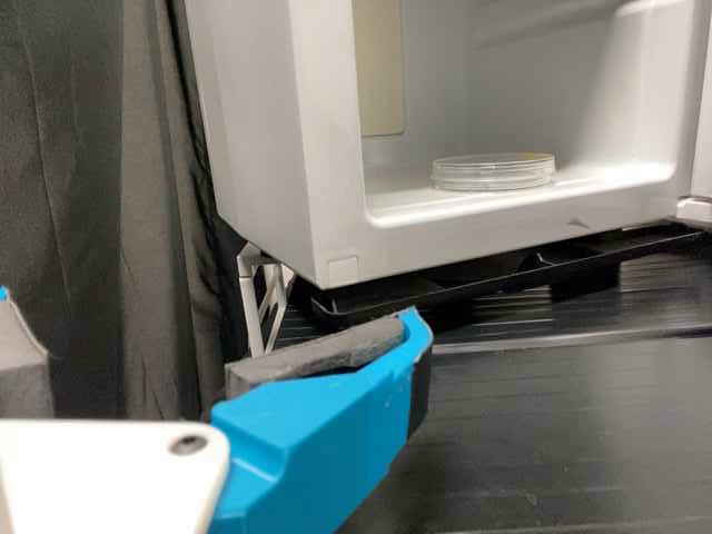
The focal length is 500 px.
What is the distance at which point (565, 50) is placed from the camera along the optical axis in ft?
1.493

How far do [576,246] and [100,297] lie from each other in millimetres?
606

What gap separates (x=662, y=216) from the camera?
0.390 m

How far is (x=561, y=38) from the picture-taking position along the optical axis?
1.500 ft

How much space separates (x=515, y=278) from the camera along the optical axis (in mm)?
326

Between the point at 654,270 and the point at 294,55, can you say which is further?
the point at 654,270

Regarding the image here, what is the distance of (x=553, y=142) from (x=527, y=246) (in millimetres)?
195

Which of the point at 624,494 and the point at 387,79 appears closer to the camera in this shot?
the point at 624,494

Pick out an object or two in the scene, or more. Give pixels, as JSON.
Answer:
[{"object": "clear petri dish", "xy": [492, 169]}]

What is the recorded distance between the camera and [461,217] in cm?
31.5

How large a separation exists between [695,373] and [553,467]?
0.110 m

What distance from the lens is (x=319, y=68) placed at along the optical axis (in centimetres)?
25.8

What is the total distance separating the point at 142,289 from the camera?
698 mm

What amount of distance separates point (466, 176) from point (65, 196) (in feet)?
1.766

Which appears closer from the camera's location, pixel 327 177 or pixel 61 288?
pixel 327 177

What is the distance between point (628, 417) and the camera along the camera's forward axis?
0.214 metres

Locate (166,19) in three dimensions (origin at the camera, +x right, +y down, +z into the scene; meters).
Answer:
(-0.234, -0.307, 0.634)

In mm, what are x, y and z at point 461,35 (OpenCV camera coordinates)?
(126, -264, 582)
